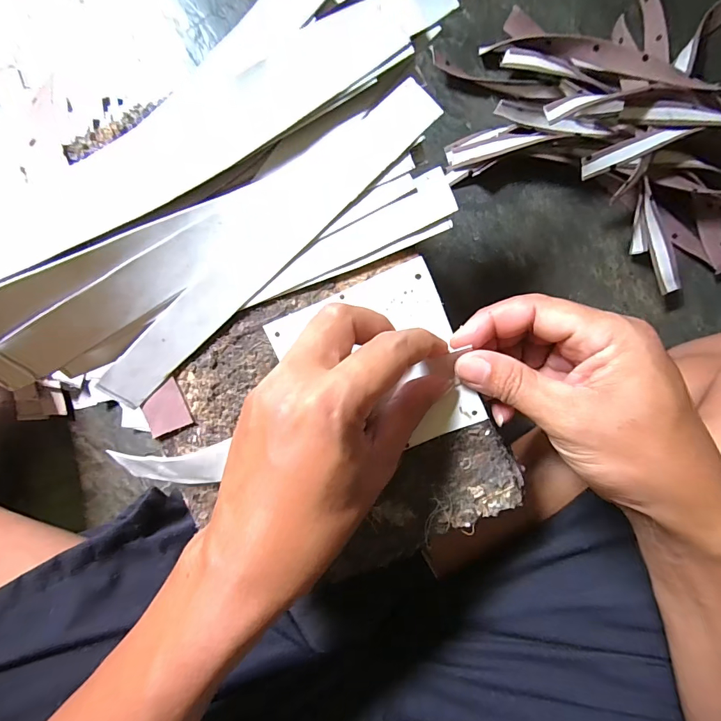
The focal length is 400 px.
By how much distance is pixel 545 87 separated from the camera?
0.373m

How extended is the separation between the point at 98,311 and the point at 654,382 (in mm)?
275

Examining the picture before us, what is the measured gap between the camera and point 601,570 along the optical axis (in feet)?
0.920

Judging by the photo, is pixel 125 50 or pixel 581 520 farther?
pixel 125 50

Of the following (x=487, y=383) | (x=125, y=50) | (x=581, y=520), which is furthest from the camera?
(x=125, y=50)

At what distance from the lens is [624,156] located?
1.059ft

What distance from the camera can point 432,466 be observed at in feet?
0.788

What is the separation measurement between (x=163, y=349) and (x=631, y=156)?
384mm

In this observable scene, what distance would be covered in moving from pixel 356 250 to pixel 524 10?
1.130 ft

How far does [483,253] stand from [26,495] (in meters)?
0.576

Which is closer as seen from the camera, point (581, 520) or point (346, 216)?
point (346, 216)

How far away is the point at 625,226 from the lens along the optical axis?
382 millimetres

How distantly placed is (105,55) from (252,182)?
32.1cm

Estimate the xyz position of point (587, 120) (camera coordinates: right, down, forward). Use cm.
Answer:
(20.3, -21.5, 35.5)

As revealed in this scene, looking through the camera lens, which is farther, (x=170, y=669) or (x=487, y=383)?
(x=487, y=383)

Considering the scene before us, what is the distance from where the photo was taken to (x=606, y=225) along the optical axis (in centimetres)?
38.6

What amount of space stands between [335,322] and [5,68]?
1.576ft

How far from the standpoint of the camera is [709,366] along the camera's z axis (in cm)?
30.4

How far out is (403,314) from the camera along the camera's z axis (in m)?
0.230

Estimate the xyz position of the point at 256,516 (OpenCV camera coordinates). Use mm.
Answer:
(-44, 65, 167)

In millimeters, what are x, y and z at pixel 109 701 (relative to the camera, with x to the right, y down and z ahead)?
(-108, 147, 171)

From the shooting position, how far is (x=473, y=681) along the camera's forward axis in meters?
0.289

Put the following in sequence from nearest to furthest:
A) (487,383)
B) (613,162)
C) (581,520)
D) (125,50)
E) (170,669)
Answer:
1. (170,669)
2. (487,383)
3. (581,520)
4. (613,162)
5. (125,50)
